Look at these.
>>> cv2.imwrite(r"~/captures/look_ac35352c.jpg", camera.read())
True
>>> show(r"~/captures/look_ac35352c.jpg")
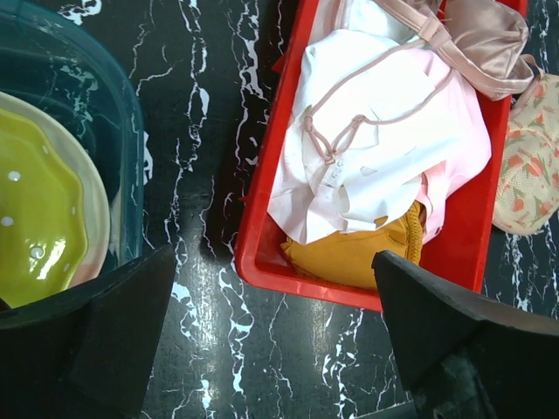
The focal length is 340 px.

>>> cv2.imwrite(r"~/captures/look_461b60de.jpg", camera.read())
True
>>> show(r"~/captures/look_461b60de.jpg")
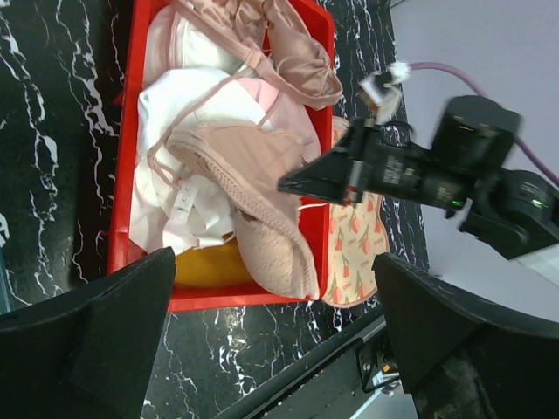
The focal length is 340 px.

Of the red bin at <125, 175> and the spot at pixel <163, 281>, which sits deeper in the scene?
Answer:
the red bin at <125, 175>
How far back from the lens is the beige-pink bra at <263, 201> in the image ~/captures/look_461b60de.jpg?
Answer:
341mm
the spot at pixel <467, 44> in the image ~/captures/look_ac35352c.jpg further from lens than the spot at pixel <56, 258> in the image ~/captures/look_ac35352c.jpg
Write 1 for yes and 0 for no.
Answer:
1
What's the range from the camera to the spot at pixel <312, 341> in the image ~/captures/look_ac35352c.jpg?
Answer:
385mm
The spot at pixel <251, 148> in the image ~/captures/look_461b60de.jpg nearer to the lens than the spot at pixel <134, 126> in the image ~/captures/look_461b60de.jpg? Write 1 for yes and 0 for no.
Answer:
0
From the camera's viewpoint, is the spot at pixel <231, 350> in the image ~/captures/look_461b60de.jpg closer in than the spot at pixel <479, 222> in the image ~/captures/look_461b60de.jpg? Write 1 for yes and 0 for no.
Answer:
0
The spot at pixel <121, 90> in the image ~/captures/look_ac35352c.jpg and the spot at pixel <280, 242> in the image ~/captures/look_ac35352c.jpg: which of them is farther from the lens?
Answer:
the spot at pixel <280, 242> in the image ~/captures/look_ac35352c.jpg
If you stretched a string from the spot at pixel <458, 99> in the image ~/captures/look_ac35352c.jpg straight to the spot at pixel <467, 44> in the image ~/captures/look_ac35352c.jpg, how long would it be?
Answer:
58mm
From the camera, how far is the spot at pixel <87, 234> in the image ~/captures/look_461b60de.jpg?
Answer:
357mm
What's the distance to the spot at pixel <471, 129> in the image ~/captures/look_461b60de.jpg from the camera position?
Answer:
301mm
